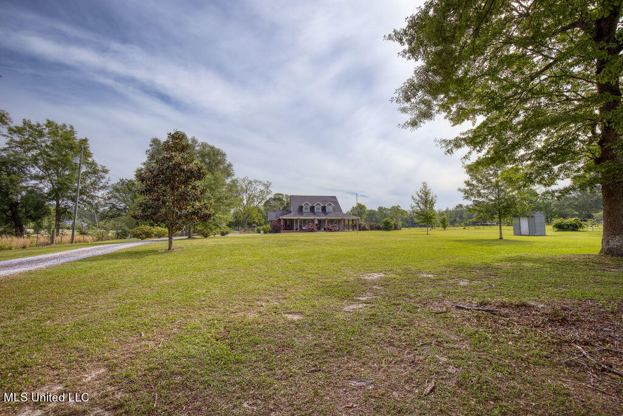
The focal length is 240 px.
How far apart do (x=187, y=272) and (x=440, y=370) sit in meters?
7.11

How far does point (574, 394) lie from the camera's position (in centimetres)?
200

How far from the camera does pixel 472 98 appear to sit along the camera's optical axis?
819 cm

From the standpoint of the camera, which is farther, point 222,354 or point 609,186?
point 609,186

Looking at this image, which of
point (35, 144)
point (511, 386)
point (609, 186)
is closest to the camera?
point (511, 386)

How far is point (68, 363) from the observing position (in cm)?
265

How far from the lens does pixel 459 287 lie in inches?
207

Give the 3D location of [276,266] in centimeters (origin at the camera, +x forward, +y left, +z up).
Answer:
(814, 120, -201)

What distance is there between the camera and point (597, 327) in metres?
3.19

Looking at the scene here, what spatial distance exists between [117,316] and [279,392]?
345cm

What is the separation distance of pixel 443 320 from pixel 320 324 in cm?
183

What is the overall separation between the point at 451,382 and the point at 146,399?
271cm

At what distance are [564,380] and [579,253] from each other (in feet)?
37.9

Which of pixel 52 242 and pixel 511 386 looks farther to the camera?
pixel 52 242

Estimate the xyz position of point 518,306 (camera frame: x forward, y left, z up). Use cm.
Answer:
(397, -347, -165)

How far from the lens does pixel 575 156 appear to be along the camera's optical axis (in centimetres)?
795

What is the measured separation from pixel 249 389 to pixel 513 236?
98.7 ft

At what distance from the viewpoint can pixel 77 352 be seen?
2.85 m

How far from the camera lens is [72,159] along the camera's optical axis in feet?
83.7

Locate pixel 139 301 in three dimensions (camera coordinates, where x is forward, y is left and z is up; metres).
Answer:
(4.67, 3.39, -1.83)

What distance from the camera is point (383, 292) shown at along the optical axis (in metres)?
5.04

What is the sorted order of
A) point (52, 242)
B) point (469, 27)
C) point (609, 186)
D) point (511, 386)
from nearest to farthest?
1. point (511, 386)
2. point (469, 27)
3. point (609, 186)
4. point (52, 242)

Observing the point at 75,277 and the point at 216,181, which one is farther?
the point at 216,181
